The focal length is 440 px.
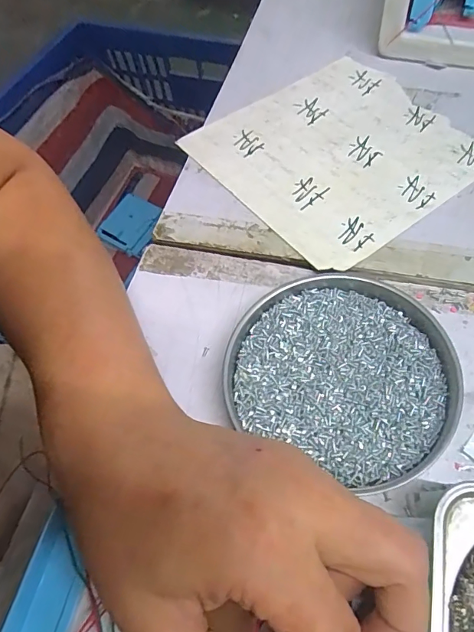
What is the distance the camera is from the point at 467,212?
330 millimetres

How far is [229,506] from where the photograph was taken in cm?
14.0

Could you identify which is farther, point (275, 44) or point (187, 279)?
point (275, 44)

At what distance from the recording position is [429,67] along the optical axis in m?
0.441

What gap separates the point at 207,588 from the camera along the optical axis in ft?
0.443

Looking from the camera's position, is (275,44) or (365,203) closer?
(365,203)

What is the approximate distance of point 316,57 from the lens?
476 mm

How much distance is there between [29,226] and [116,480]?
6.72 inches

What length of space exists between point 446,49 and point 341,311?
338 mm

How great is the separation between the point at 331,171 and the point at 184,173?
12.7 cm

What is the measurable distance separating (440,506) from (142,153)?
1324 mm

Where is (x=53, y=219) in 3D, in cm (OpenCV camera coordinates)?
(-10.8, -5.8, 27.8)

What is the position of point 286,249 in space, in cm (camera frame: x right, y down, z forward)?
(3.8, -5.0, 32.5)

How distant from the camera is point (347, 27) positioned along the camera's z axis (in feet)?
1.642

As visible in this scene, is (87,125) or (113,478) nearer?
(113,478)

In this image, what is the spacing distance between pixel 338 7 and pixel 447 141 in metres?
0.279

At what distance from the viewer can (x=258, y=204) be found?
35.3 centimetres

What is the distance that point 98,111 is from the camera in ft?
3.900

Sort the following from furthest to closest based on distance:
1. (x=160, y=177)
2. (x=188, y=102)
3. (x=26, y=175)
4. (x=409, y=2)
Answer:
(x=160, y=177) > (x=188, y=102) > (x=409, y=2) > (x=26, y=175)

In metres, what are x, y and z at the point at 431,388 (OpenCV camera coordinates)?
(0.119, 0.044, 0.255)

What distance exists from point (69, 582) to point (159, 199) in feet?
4.269

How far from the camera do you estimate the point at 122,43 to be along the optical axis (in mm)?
1069

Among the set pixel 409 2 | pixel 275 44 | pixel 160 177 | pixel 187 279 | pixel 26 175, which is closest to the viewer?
pixel 26 175
